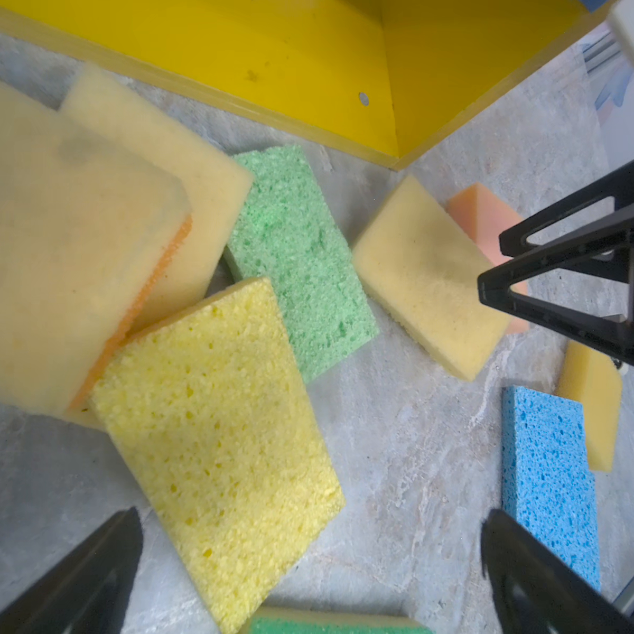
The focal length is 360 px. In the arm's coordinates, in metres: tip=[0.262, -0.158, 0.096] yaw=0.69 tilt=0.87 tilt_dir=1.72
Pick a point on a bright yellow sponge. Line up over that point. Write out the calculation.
Bright yellow sponge: pixel (217, 427)
Going straight down, the gripper lands at: (229, 494)
Offset right in the picture: about -0.008 m
Offset up in the picture: about 0.025 m
Picture right, in the arm's axes = (cos(yaw), sin(yaw)) = (cos(0.69), sin(0.69)) = (0.771, 0.637)
Picture up, in the arm's axes = (-sin(yaw), cos(yaw)) = (-0.637, 0.771)
Move = offset right * picture right + offset up * picture up = -0.008 * (0.771, 0.637) + 0.025 * (-0.637, 0.771) = (-0.022, 0.014) m
Target = tip + move = (0.262, -0.158) + (-0.022, 0.014) = (0.240, -0.144) m
Length of the move = sqrt((-0.022)^2 + 0.014^2) = 0.026 m
Lined up already (within 0.02 m)? 0.026 >= 0.02, so no
